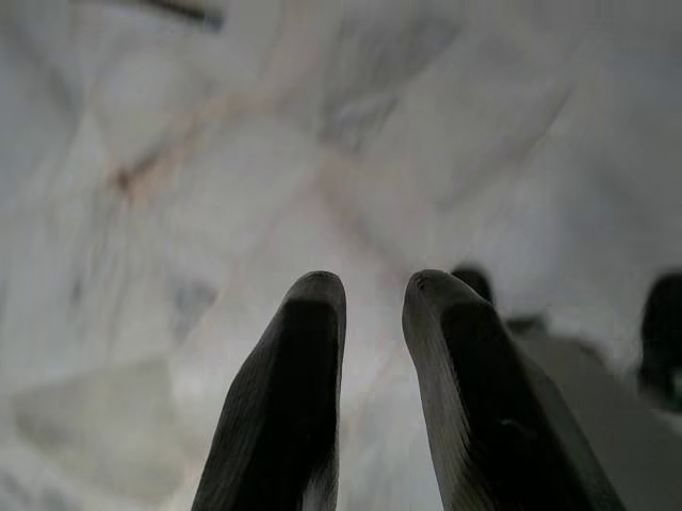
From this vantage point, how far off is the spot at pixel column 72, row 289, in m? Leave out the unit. 0.805
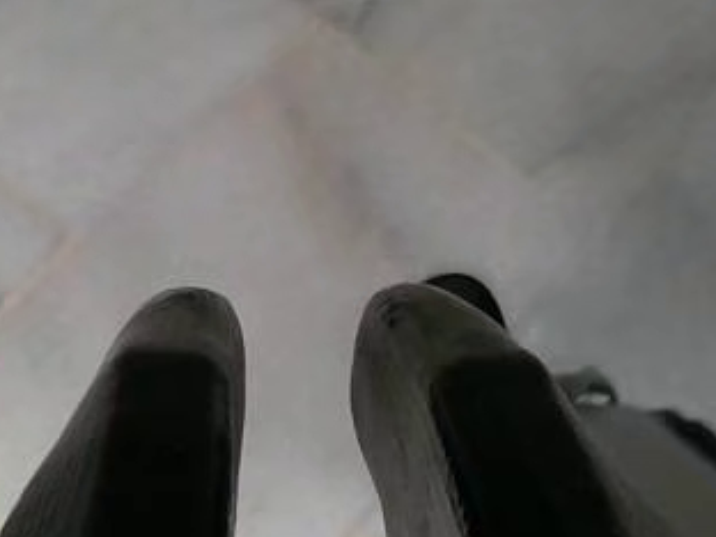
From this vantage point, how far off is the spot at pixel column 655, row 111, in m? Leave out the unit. 0.689
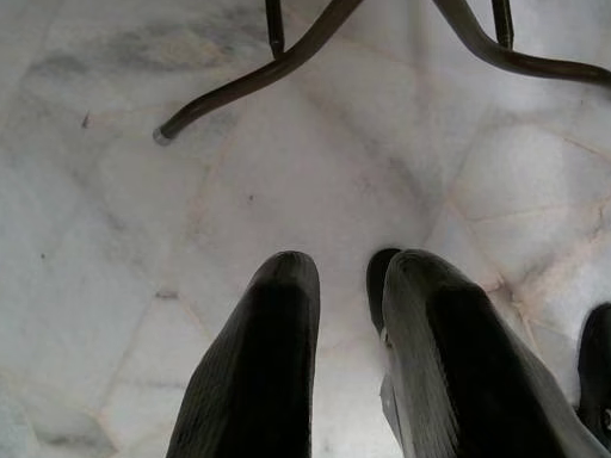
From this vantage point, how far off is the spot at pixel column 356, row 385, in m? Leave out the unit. 0.666
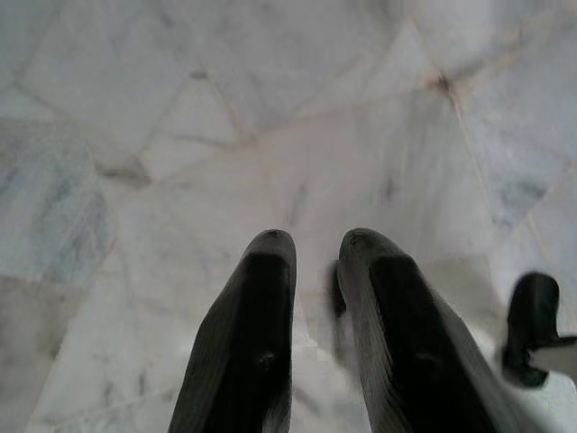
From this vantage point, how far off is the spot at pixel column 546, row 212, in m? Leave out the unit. 0.655
